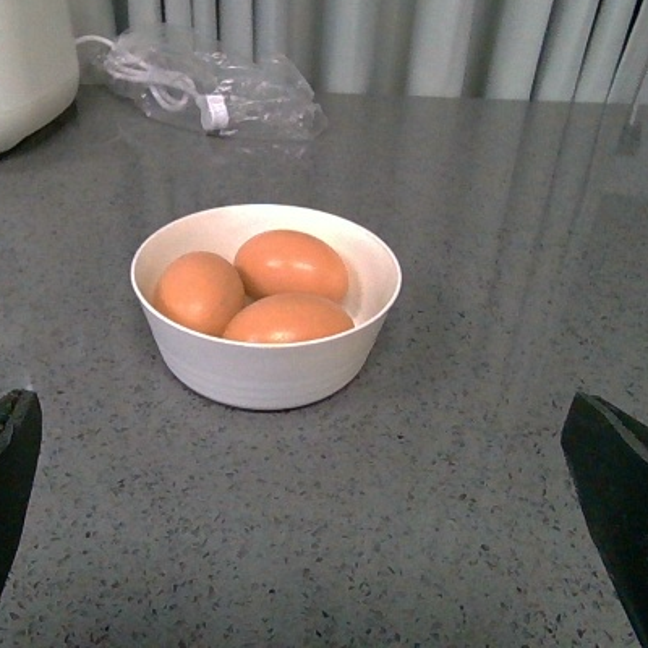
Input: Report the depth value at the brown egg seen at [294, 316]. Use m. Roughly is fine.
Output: Its depth is about 0.26 m.
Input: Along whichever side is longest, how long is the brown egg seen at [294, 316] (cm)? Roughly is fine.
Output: I'd guess 5 cm.
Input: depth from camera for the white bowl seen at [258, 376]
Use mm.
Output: Looks like 250 mm.
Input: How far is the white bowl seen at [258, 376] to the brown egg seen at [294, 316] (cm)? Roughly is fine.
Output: Approximately 3 cm.
